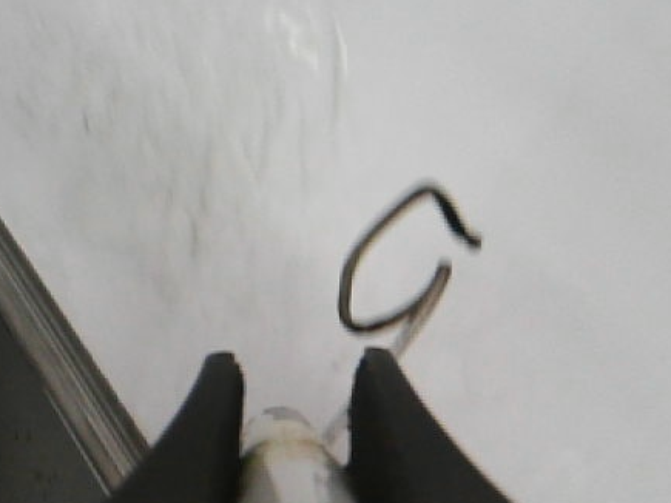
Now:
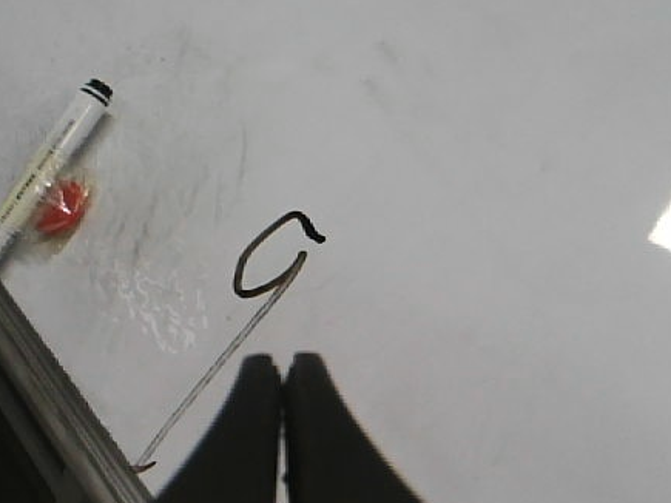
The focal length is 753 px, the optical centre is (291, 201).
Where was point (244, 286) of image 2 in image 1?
[355, 315]
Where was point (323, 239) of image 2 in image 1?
[477, 244]
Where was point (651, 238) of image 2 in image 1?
out of view
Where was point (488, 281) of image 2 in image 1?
out of view
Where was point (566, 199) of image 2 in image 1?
out of view
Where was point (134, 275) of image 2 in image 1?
[196, 275]
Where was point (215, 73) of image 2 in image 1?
out of view
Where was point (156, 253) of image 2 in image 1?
[222, 244]
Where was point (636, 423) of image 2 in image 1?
out of view
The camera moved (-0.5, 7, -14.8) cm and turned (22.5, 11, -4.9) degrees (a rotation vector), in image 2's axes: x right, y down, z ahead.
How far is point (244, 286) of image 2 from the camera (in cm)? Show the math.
In image 1: (355, 315)
Lens distortion: small
Corrected for the turn = (355, 315) rotated by (-22.5, -11, 4.9) degrees = (181, 657)
Disparity in y = 657 - 286 = 371 px
Pixels from centre = 657 - 201 = 456 px
Depth = (focal length * move down - pixels from centre * move ahead) / disparity = (753 * 7 - 456 * (-14.8)) / 371 = (5271 - (-6748.8)) / 371 = 12019.8 / 371 = 32.4 cm
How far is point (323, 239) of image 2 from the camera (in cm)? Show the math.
In image 1: (477, 244)
Lens distortion: small
Corrected for the turn = (477, 244) rotated by (-22.5, -11, 4.9) degrees = (321, 570)
Disparity in y = 570 - 239 = 331 px
Pixels from centre = 570 - 201 = 369 px
Depth = (focal length * move down - pixels from centre * move ahead) / disparity = (753 * 7 - 369 * (-14.8)) / 331 = (5271 - (-5461.2)) / 331 = 10732.2 / 331 = 32.4 cm
